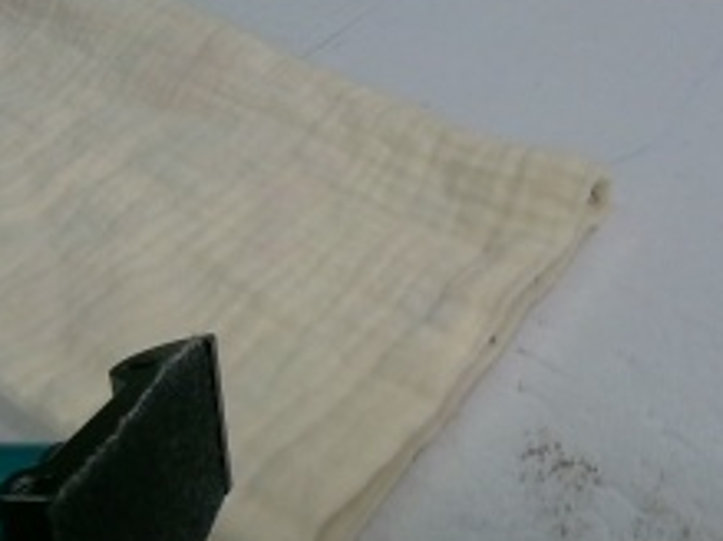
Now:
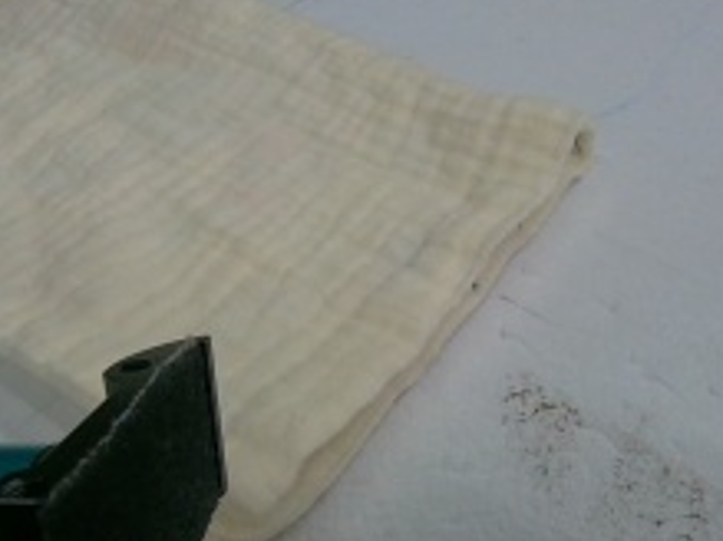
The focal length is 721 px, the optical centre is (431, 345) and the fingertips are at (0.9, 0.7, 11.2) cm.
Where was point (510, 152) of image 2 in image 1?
[527, 202]
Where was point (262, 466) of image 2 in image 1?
[281, 531]
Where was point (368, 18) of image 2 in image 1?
[385, 64]
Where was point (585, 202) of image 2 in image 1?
[603, 253]
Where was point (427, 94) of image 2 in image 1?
[444, 143]
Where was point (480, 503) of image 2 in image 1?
out of view
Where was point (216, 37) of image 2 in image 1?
[236, 88]
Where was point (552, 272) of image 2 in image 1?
[570, 324]
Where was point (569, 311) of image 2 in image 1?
[587, 365]
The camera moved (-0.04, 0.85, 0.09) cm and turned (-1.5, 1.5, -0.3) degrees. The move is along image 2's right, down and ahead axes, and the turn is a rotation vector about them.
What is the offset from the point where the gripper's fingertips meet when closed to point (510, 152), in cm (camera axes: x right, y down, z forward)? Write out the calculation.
In image 1: (527, 202)
Lens distortion: small
Corrected for the turn = (527, 202) rotated by (1.5, -1.5, 0.3) degrees = (509, 183)
Shift in y = 183 - 152 = 31 px
Pixels from centre = 183 - 345 = -162 px
Depth = (focal length * move down - pixels from centre * move ahead) / shift = (721 * 0.85 - (-162) * 0.09) / 31 = (612.85 - (-14.58)) / 31 = 627.43 / 31 = 20.2 cm
Right of the camera = (x - centre x) * depth / focal length = (510 - 431) * 20.2 / 721 = 2.2 cm
Down from the camera = (y - centre y) * depth / focal length = (152 - 345) * 20.2 / 721 = -5.4 cm
Offset = (right, down, depth) - fingertips = (2.2, -5.4, 20.2) - (0.9, 0.7, 11.2) = (1.3, -6.1, 9.0) cm
If I closed now, would that point be between the fingertips? no
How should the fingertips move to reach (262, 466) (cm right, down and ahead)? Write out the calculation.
In image 1: (281, 531)
Lens distortion: small
Corrected for the turn = (281, 531) rotated by (1.5, -1.5, 0.3) degrees = (261, 511)
Shift in y = 511 - 466 = 45 px
Pixels from centre = 511 - 345 = 166 px
Depth = (focal length * move down - pixels from centre * move ahead) / shift = (721 * 0.85 - 166 * 0.09) / 45 = (612.85 - 14.94) / 45 = 597.91 / 45 = 13.3 cm
Right of the camera = (x - centre x) * depth / focal length = (262 - 431) * 13.3 / 721 = -3.1 cm
Down from the camera = (y - centre y) * depth / focal length = (466 - 345) * 13.3 / 721 = 2.2 cm
Offset = (right, down, depth) - fingertips = (-3.1, 2.2, 13.3) - (0.9, 0.7, 11.2) = (-4.0, 1.5, 2.1) cm
If I closed now, would that point be between the fingertips? no
